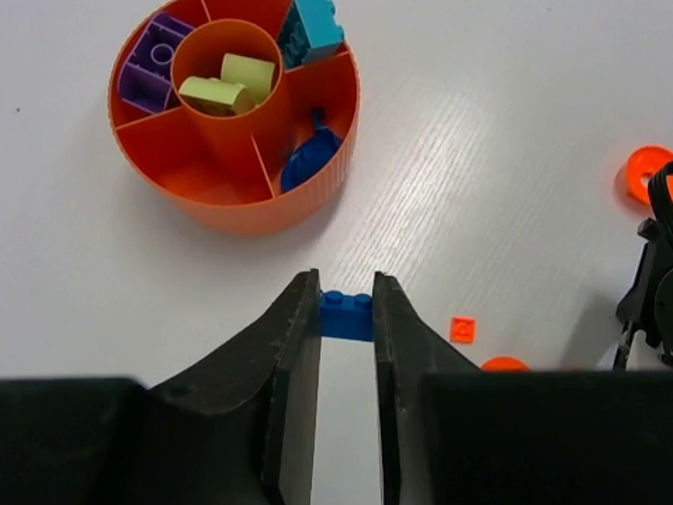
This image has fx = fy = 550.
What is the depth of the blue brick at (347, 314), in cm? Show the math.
True size ≈ 1.1 cm
Edges: (347, 296), (347, 339)
Size in pixels = 339 - 296 = 43 px
Depth = focal length · true size / size in pixels = 550 · 1.1 / 43 = 14.1 cm
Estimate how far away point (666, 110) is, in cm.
44.5
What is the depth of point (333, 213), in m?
0.408
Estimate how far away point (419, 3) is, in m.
0.460
